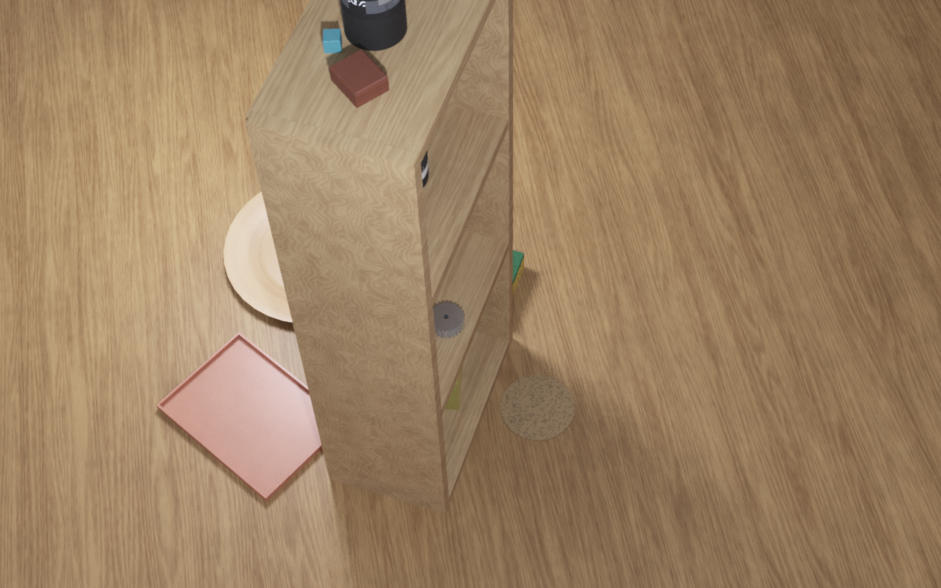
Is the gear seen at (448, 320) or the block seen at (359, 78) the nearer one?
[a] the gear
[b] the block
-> [b]
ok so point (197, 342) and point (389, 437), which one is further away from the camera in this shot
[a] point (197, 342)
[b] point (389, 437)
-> [a]
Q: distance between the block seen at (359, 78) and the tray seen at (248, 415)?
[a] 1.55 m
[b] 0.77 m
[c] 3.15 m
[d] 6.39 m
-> [b]
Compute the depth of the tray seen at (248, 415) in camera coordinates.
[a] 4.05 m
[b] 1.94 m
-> [b]
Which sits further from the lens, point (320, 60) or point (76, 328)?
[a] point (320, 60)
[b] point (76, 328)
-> [b]
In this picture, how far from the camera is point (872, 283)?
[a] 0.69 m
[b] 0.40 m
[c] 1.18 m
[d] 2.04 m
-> [d]
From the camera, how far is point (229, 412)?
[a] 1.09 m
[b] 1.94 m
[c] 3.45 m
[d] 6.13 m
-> [b]
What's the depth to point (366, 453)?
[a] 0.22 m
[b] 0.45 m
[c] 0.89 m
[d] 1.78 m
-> [d]
